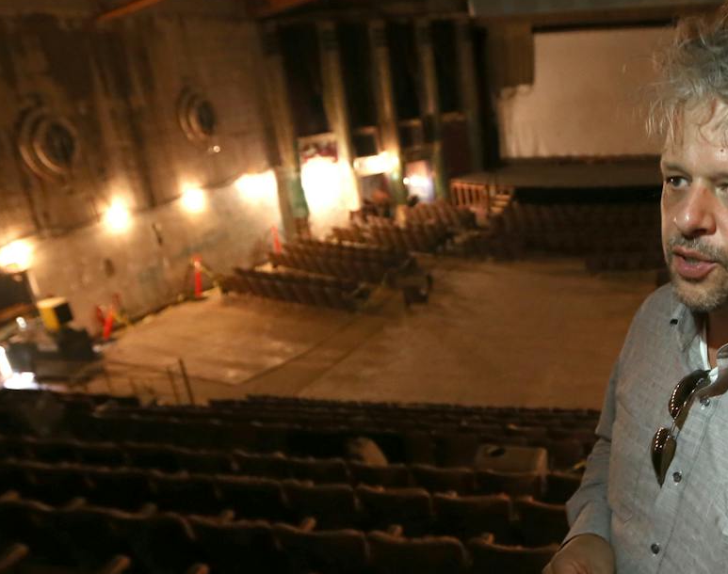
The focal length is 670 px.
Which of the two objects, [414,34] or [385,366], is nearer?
[385,366]

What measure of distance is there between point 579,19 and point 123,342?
16.0m

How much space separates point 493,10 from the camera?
1764 centimetres

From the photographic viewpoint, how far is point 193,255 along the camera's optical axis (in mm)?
16489

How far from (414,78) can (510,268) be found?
946 centimetres

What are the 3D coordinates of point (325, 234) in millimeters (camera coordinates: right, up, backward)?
(-1044, 1468, -20219)

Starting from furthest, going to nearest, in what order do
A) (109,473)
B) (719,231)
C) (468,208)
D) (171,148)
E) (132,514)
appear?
(468,208)
(171,148)
(109,473)
(132,514)
(719,231)

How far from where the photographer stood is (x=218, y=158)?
1749 cm

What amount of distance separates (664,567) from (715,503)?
0.18 m

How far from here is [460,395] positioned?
9293 mm

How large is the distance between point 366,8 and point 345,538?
64.9 ft

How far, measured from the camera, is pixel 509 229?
17.1 meters

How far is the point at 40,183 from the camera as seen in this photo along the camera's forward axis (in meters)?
13.2

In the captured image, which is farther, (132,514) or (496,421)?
(496,421)

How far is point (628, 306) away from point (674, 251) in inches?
446

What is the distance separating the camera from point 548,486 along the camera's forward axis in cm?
456

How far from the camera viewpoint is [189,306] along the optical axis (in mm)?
15341

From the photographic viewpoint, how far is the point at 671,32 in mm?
1325

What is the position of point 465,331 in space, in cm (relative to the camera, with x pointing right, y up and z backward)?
(179, -79, -1150)

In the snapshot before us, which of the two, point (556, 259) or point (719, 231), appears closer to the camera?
point (719, 231)

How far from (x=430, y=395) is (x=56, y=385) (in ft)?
19.2

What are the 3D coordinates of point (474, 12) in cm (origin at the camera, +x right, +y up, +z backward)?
(288, 692, -1764)

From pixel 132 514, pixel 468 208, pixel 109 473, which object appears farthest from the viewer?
pixel 468 208
